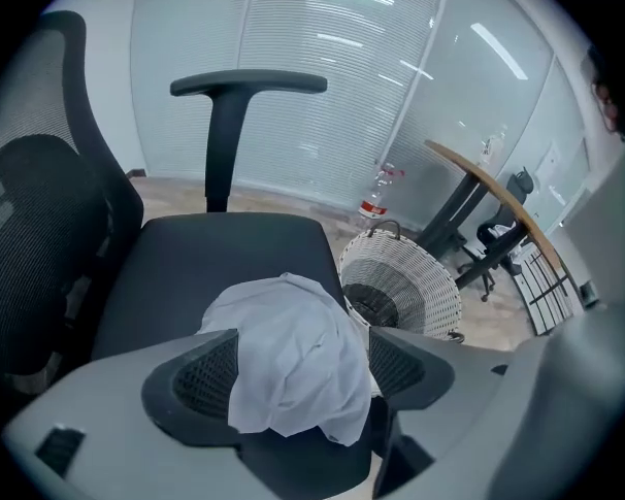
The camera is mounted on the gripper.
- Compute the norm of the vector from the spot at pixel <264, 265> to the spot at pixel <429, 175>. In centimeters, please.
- 141.7 centimeters
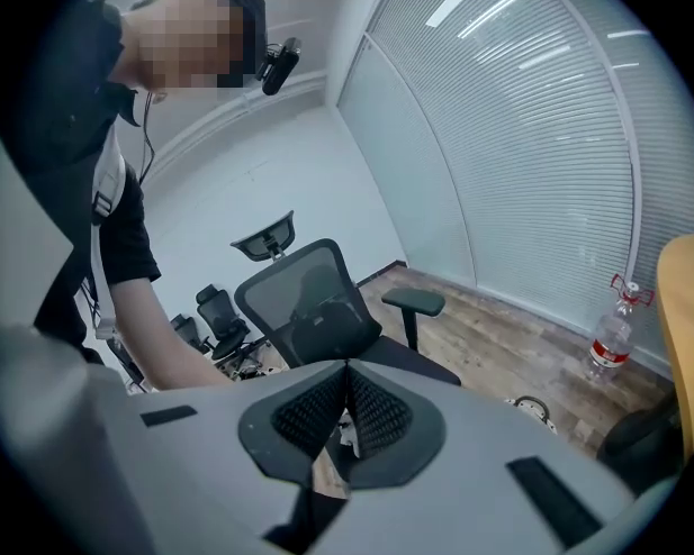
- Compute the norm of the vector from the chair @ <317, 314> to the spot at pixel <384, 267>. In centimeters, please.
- 181.6 centimeters
